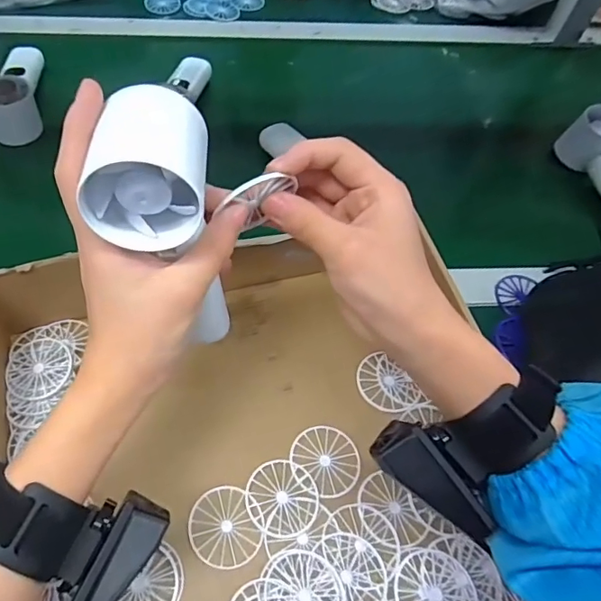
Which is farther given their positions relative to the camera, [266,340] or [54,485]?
[266,340]

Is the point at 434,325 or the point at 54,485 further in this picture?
the point at 434,325

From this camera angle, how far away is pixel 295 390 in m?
0.407

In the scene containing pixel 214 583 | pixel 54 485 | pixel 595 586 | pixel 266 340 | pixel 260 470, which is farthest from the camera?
pixel 266 340

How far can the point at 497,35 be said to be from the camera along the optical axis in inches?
31.19

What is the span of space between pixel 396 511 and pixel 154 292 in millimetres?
241

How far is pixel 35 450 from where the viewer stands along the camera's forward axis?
236 millimetres

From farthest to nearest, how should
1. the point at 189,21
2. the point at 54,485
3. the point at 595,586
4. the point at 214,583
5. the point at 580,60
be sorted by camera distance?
the point at 580,60, the point at 189,21, the point at 214,583, the point at 595,586, the point at 54,485

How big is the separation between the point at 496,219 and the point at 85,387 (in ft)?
2.977

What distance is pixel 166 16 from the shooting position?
718 mm

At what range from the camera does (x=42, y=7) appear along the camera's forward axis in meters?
0.691

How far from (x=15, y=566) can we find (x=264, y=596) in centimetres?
16.6

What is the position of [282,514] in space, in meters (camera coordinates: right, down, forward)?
(-0.015, 0.148, 0.359)

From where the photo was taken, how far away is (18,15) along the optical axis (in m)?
0.646

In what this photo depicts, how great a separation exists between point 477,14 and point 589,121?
301mm

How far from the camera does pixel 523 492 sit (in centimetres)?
27.3

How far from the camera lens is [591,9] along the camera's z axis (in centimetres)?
73.9

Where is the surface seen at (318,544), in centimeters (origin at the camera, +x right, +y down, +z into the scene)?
(1.0, 16.4, 35.1)

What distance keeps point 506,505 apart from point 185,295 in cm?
20.0

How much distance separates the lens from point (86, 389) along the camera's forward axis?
0.795ft

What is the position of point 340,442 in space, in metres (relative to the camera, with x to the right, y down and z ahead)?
(0.027, 0.107, 0.394)

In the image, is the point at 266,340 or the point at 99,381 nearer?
the point at 99,381

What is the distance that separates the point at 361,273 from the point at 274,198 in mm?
61
